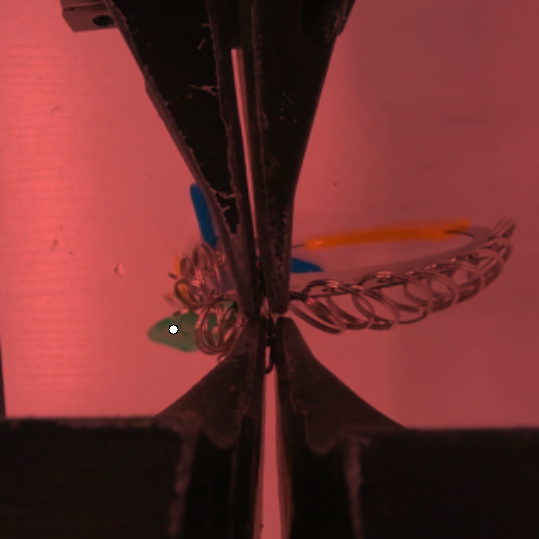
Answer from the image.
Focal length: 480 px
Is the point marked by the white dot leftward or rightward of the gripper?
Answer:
left
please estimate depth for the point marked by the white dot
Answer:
0.284 metres
